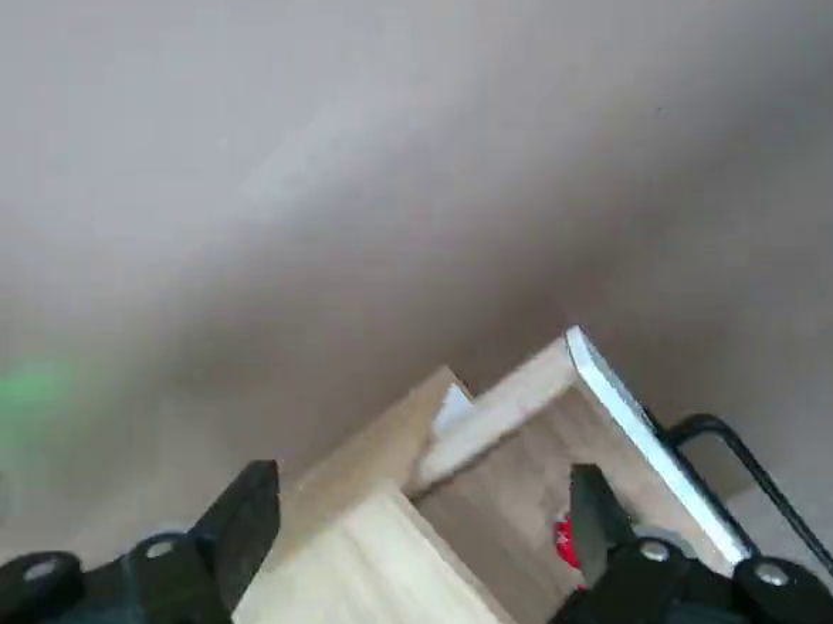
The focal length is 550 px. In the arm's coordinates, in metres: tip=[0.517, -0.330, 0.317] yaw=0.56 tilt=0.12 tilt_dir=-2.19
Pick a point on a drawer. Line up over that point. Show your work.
Drawer: pixel (612, 404)
Where the gripper would land: (494, 293)
Gap right in the picture ≈ 0.071 m
Gap up in the picture ≈ -0.027 m
Picture right, in the arm's axes = (cos(yaw), sin(yaw)) = (cos(0.56), sin(0.56)) = (0.847, 0.531)
Picture up, in the arm's axes = (-sin(yaw), cos(yaw)) = (-0.531, 0.847)
Move = gap right × picture right + gap up × picture up = 0.071 × (0.847, 0.531) + (-0.027) × (-0.531, 0.847) = (0.074, 0.015) m
New position = tip + move = (0.517, -0.330) + (0.074, 0.015) = (0.591, -0.315) m
Distance to move = √(0.074² + 0.015²) = 0.076 m
Lined up to begin with (within 0.02 m)? 0.076 ≥ 0.02, so no
